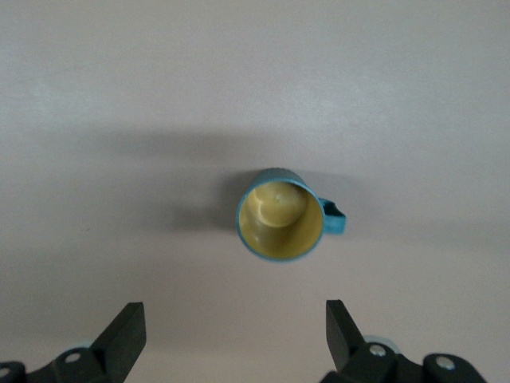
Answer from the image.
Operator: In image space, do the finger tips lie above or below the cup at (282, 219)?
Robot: Below.
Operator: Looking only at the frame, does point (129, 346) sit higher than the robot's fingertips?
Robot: No.
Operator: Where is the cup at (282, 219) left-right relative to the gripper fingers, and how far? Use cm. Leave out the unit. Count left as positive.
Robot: -4.4
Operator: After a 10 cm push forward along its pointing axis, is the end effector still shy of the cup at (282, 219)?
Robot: Yes.
